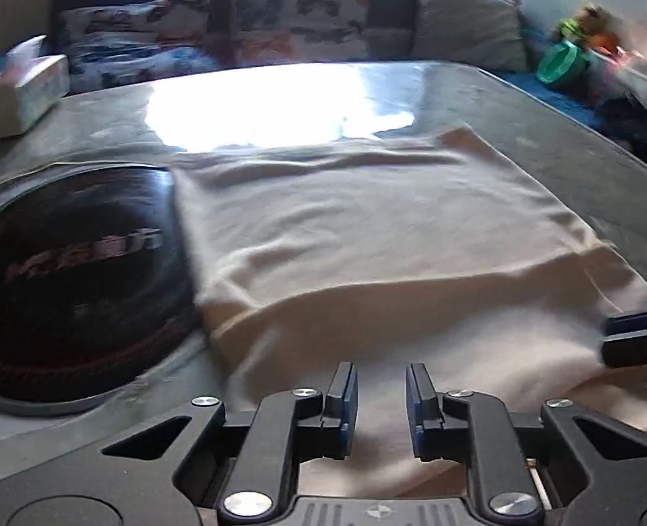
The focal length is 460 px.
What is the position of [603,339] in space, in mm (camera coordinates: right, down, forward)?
(142, 40, 198)

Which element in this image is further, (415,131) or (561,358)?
(415,131)

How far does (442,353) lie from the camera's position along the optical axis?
0.208m

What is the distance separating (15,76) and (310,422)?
50.3 centimetres

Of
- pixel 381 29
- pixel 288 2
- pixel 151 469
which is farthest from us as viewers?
pixel 381 29

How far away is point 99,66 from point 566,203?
1.610 m

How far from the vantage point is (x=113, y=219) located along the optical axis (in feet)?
1.006

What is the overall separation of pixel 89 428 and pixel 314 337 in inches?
4.61

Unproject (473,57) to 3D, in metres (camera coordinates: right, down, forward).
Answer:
(0.724, -1.035, 2.015)

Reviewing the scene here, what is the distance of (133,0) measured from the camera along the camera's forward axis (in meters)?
1.524

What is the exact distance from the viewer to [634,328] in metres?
0.192

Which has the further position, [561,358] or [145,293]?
[145,293]

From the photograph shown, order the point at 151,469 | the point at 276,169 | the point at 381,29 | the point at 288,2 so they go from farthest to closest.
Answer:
the point at 381,29
the point at 288,2
the point at 276,169
the point at 151,469

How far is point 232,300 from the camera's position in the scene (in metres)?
0.225

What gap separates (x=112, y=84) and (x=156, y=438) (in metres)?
1.629

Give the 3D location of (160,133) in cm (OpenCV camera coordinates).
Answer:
(-16.2, -12.5, 41.4)

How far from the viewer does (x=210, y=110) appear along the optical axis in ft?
1.529

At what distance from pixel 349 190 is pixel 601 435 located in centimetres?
27.6

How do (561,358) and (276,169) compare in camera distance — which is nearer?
(561,358)

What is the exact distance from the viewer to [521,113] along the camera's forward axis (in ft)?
1.794

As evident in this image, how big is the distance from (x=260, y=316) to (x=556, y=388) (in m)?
0.139

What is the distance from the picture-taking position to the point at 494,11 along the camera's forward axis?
200.2 cm

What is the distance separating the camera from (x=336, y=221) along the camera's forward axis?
30.2cm
